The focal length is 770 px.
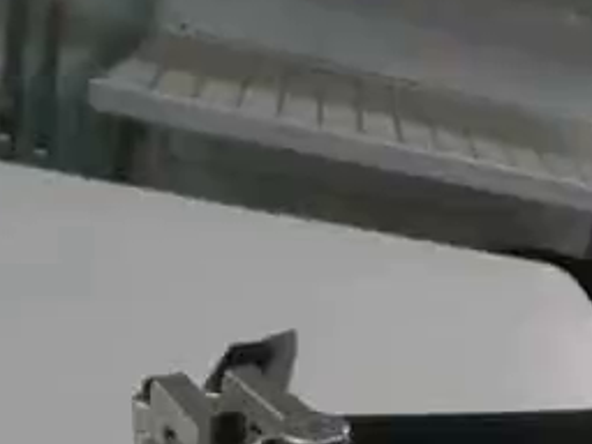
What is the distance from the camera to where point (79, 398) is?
37.8 cm

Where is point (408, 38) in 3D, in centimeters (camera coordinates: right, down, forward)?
(20.4, -33.2, 136.3)

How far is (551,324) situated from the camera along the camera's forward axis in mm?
533

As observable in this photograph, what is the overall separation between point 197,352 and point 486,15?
1.086 metres

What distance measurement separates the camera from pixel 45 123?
95.3 centimetres

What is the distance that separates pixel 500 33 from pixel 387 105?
0.930ft

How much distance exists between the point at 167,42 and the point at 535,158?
0.637m

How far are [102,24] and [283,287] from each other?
0.670 meters

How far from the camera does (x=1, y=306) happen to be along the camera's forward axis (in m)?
0.433

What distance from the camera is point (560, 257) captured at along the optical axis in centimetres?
136.5

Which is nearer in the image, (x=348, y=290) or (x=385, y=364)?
(x=385, y=364)

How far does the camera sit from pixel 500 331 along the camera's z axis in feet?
1.679

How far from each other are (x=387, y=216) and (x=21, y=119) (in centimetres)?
71.8

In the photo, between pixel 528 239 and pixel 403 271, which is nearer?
pixel 403 271

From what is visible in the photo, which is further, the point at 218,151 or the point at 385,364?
the point at 218,151

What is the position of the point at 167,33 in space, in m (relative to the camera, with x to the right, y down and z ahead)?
(-0.215, -0.326, 1.371)

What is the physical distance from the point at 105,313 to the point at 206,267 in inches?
3.30

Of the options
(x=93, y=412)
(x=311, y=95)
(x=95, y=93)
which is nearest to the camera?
(x=93, y=412)

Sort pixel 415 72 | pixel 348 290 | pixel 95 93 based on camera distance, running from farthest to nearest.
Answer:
pixel 415 72 → pixel 95 93 → pixel 348 290

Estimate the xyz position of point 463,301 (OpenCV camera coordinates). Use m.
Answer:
(0.120, 0.057, 0.540)

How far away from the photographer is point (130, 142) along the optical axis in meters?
1.435

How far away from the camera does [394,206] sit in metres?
1.459

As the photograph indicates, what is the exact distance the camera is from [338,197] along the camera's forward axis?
4.786 feet
